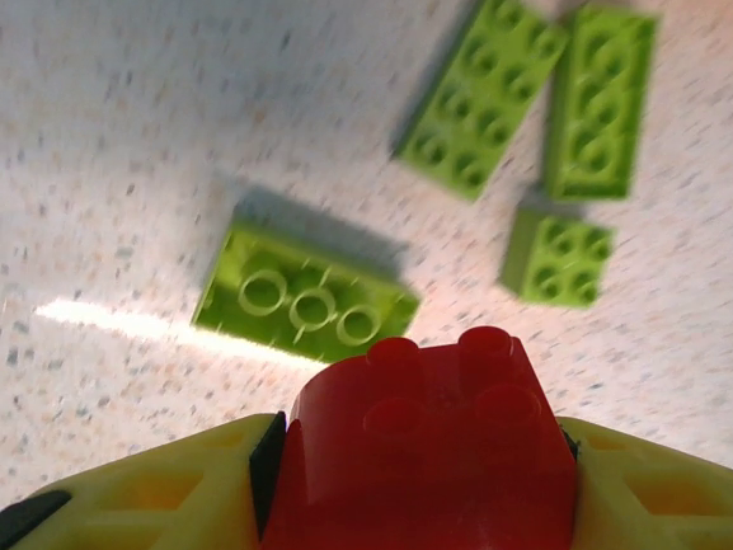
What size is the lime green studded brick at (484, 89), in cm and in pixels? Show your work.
Physical span ~ 6.2 cm
Edges: (434, 178), (529, 11)
Span in the image = sqrt((529 - 434)**2 + (178 - 11)**2) = 192 px
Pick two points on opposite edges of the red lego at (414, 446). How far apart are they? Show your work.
Physical span ~ 4.6 cm
Edges: (285, 446), (567, 446)
Span in the image = 567 - 285 = 282 px
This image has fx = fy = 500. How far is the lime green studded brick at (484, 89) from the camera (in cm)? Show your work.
Depth = focal length * physical span / span in the image = 500 * 6.2 / 192 = 16.1 cm
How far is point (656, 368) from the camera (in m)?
0.231
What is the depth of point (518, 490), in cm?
7.1
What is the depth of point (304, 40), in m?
0.150
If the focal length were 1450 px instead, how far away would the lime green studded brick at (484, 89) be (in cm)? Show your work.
Depth = focal length * physical span / span in the image = 1450 * 6.2 / 192 = 46.8 cm
